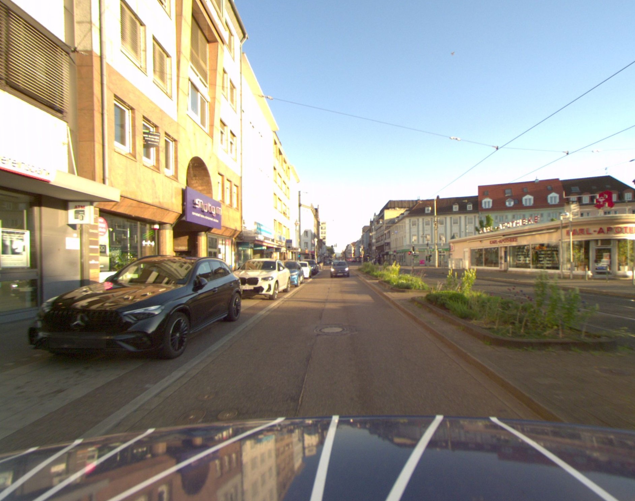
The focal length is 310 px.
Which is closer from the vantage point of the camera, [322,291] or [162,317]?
[162,317]

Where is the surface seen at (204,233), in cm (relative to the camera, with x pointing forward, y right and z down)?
(1747, -614, -90)

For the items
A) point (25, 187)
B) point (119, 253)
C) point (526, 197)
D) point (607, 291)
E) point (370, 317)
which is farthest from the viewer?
point (526, 197)

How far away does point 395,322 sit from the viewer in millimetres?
7952

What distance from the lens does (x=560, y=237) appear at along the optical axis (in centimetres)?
2084

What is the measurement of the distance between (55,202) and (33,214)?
0.55 metres

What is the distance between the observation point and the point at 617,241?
60.8ft

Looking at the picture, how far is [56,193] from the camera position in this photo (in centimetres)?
696

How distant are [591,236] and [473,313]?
726 inches

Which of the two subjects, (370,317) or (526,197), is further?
(526,197)

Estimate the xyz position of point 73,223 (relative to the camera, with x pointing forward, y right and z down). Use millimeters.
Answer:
(8576, -6400, -676)

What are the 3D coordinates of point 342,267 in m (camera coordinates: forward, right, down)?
(27.63, 2.35, 1.53)

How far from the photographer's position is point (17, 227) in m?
8.37

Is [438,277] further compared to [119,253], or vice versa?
[438,277]

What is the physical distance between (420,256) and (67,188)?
220 feet

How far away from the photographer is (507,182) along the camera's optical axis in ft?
214

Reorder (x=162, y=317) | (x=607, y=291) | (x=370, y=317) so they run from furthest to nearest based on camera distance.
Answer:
(x=607, y=291), (x=370, y=317), (x=162, y=317)

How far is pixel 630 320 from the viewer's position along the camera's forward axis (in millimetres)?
7271

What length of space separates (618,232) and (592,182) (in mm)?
53639

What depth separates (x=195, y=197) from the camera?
14614 mm

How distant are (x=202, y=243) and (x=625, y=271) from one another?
84.9 feet

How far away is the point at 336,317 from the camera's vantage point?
9.04 m

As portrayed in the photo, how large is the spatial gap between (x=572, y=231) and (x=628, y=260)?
11.5ft
